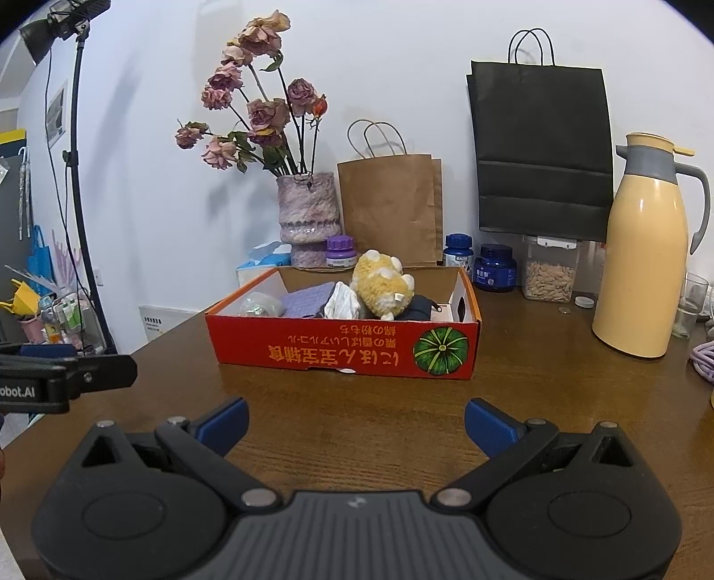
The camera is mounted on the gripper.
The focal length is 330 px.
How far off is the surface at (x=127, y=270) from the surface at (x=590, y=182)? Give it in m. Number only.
1.559
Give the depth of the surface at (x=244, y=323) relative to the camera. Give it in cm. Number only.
37.8
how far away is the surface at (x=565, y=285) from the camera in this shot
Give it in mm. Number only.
532
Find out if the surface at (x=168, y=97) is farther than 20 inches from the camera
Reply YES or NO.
YES.
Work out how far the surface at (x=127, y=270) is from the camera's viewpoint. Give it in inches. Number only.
45.3
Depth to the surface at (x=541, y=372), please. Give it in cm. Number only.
35.5
